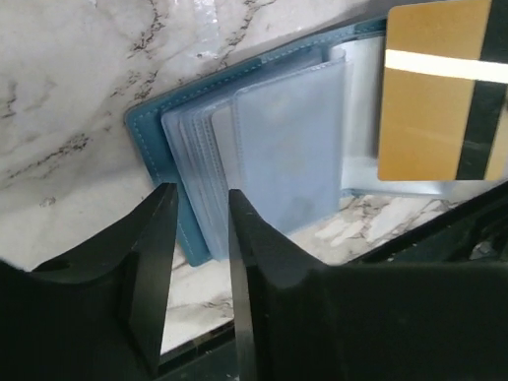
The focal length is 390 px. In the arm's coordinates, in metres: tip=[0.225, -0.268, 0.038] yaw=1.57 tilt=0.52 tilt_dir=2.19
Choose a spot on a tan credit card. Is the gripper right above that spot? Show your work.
Tan credit card: at (456, 53)
Where the gripper would land: (185, 178)
Offset right in the image ~ 0.108 m
Offset up in the image ~ 0.045 m
Image right, in the arm's axes = (cos(yaw), sin(yaw)) = (cos(1.57), sin(1.57)) = (0.001, 1.000)
Image up, in the arm's axes = (-sin(yaw), cos(yaw)) = (-1.000, 0.001)
Move = offset right * image right + offset up * image up = 0.108 * (0.001, 1.000) + 0.045 * (-1.000, 0.001) = (-0.045, 0.108) m
New position = tip + move = (0.225, -0.268) + (-0.045, 0.108) = (0.180, -0.160) m
Length of the move = sqrt((-0.045)**2 + 0.108**2) = 0.117 m
Lined up (within 0.02 m)? 0.117 >= 0.02, so no
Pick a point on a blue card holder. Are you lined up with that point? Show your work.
Blue card holder: at (144, 119)
Where the gripper would land: (185, 178)
Offset right in the image ~ -0.013 m
Offset up in the image ~ 0.027 m
Image right, in the arm's axes = (cos(yaw), sin(yaw)) = (cos(1.57), sin(1.57)) = (0.001, 1.000)
Image up, in the arm's axes = (-sin(yaw), cos(yaw)) = (-1.000, 0.001)
Move = offset right * image right + offset up * image up = -0.013 * (0.001, 1.000) + 0.027 * (-1.000, 0.001) = (-0.027, -0.013) m
New position = tip + move = (0.225, -0.268) + (-0.027, -0.013) = (0.198, -0.281) m
Length of the move = sqrt((-0.027)**2 + (-0.013)**2) = 0.030 m
Lined up (within 0.02 m)? 0.030 >= 0.02, so no
